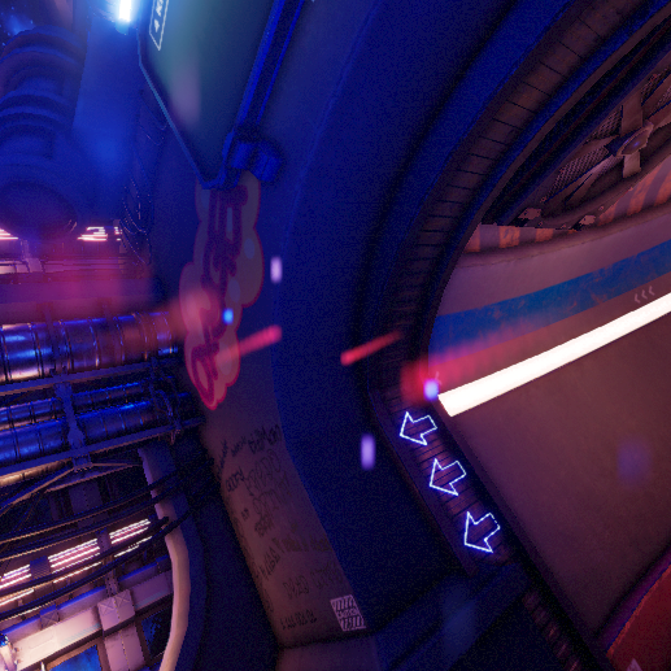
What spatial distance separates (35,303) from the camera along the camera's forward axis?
11.1m

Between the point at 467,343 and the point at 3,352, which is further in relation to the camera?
the point at 467,343

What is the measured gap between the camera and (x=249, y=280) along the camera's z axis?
30.4 feet

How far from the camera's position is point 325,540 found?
836 centimetres

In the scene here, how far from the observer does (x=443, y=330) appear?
13228 mm

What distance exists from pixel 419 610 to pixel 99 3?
1584 inches

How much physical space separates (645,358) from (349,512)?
52.4ft

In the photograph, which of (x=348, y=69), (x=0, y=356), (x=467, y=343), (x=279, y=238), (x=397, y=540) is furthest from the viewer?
(x=467, y=343)

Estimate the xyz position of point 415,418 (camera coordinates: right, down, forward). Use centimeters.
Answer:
(219, 230, 1147)

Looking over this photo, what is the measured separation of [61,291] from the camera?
1158 centimetres

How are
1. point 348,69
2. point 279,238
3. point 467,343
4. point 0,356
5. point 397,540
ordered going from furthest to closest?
point 467,343 > point 0,356 > point 397,540 > point 279,238 > point 348,69

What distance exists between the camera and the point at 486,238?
42.7 ft

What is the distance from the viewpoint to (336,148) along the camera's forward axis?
7.50 meters

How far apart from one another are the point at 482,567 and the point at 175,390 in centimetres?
937

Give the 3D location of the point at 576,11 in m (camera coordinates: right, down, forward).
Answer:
(3.59, -4.84, 6.56)

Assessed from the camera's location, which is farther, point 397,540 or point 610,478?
point 610,478

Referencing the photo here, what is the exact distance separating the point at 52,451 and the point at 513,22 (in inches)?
519

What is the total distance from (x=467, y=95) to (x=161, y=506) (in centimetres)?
1210

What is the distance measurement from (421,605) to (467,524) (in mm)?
2531

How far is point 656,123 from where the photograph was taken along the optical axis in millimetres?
10696

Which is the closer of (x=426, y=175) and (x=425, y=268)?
(x=426, y=175)

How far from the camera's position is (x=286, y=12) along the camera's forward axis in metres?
6.32

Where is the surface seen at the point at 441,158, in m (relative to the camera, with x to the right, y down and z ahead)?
(2.03, -3.39, 8.25)
